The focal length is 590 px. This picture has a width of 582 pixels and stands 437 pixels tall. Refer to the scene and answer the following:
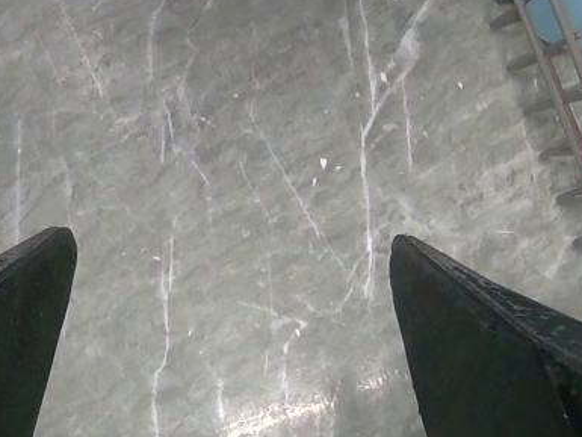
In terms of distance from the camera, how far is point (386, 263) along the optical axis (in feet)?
1.292

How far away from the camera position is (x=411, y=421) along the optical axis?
40.3cm

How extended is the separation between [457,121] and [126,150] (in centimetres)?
21.7

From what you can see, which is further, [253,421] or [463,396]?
[253,421]

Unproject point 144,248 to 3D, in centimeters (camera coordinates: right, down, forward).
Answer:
(-9.8, 2.0, 39.1)

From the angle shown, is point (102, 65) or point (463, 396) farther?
point (102, 65)

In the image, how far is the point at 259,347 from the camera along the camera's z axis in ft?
1.304

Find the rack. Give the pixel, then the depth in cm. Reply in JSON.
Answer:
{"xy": [538, 26], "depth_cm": 36.5}

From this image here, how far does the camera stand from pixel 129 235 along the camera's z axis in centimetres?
39.0

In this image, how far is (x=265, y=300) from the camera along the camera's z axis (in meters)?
0.395

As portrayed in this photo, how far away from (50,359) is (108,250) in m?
0.268

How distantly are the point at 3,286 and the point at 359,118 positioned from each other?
309mm

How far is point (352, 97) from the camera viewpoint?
0.384 m

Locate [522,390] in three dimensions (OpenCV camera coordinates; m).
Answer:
(0.032, 0.024, 0.088)

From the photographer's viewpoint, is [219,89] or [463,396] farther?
[219,89]

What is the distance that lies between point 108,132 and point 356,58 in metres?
0.171

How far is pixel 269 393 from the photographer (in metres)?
0.400

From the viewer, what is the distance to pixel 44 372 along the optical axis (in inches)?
5.05
